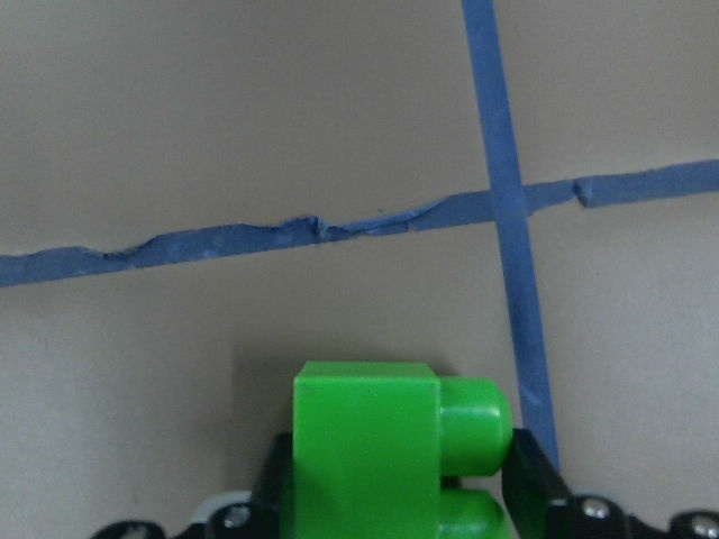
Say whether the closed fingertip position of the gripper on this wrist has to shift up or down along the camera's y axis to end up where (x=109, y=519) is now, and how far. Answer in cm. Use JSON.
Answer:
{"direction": "down", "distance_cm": 2.2}

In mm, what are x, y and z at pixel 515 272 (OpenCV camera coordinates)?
(49, 0, 165)

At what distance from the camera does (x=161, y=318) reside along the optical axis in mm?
167

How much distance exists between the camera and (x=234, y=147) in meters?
0.167

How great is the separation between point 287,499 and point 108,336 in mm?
87

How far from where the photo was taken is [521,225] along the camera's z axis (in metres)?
0.165

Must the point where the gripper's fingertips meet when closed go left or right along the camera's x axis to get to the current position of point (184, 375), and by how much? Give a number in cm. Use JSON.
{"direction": "left", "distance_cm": 6.9}

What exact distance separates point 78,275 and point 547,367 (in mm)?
153

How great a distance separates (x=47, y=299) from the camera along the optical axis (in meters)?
0.168

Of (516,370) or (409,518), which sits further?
(516,370)

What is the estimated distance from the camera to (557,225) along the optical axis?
0.542 ft

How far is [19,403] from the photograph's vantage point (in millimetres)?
168

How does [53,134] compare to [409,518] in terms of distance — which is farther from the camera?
[53,134]

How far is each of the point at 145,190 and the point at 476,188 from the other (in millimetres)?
106

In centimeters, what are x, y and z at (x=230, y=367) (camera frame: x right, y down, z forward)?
(-4.2, 3.1, 16.7)

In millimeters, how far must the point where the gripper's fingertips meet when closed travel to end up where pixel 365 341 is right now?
37

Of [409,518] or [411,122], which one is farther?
[411,122]

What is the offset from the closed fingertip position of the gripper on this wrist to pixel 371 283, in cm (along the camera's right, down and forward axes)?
(-0.9, -5.4, 0.6)

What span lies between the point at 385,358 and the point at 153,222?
0.283 feet

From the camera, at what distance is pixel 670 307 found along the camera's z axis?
16.4 cm

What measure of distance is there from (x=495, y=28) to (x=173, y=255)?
126mm

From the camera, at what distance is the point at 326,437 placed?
0.132 m

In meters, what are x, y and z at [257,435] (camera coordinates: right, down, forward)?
(-0.033, 0.052, 0.166)

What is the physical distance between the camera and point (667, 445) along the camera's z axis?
164 millimetres

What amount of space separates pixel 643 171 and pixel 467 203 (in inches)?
2.21
